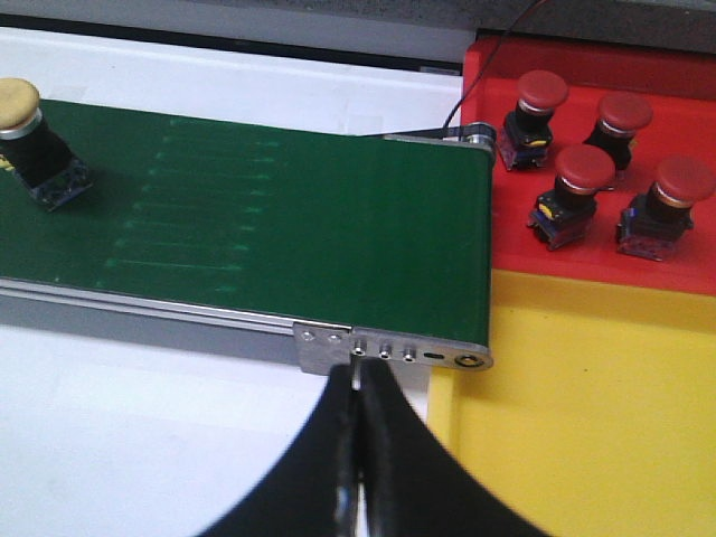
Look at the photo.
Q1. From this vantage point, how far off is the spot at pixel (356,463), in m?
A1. 0.085 m from the camera.

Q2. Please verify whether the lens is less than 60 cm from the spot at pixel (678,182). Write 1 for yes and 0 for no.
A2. 1

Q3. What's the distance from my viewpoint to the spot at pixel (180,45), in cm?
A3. Roughly 56.0 cm.

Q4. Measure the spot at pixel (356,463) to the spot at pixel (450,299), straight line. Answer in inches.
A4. They're about 9.4 in apart.

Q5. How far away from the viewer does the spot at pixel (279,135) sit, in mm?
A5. It's about 388 mm away.

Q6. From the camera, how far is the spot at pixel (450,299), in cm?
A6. That's 31.7 cm.

